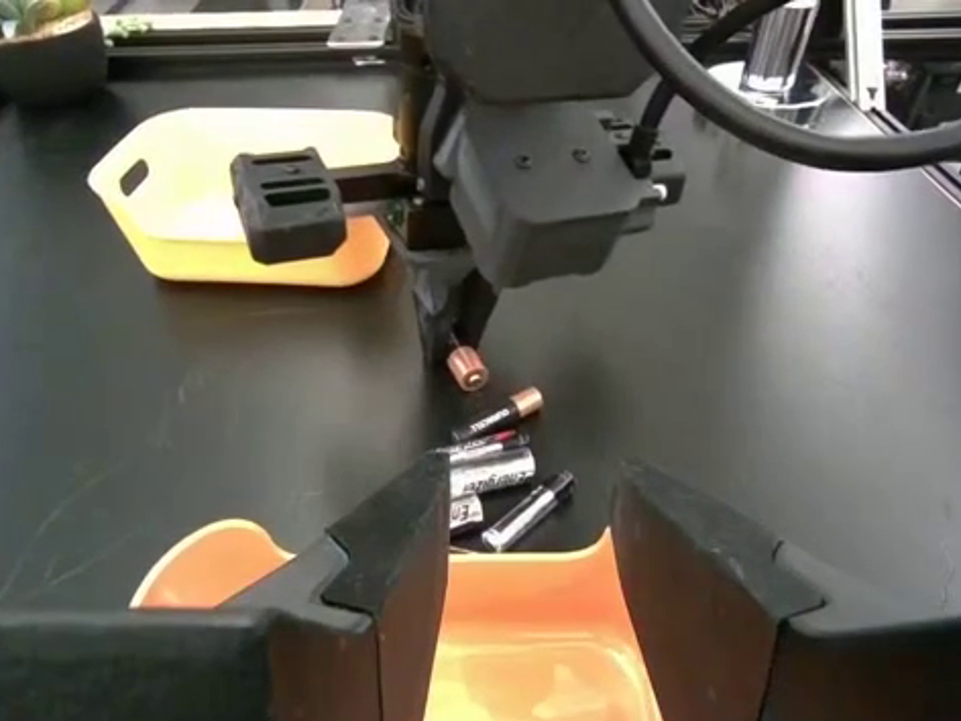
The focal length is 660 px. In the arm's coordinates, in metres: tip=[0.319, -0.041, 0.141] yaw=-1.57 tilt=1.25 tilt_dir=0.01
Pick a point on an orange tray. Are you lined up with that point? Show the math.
Orange tray: pixel (518, 632)
Where the gripper would land if lowered straight down: below the picture
Offset right in the picture: about 0.001 m
Offset up in the picture: about 0.043 m
Picture right, in the arm's axes = (cos(yaw), sin(yaw)) = (cos(-1.57), sin(-1.57)) = (0.001, -1.000)
Picture up, in the arm's axes = (-sin(yaw), cos(yaw)) = (1.000, 0.001)
Move = offset right * picture right + offset up * picture up = 0.001 * (0.001, -1.000) + 0.043 * (1.000, 0.001) = (0.043, -0.001) m
New position = tip + move = (0.319, -0.041) + (0.043, -0.001) = (0.362, -0.042) m
Length of the move = sqrt(0.043^2 + (-0.001)^2) = 0.043 m
Lined up (within 0.02 m)? 0.043 >= 0.02, so no
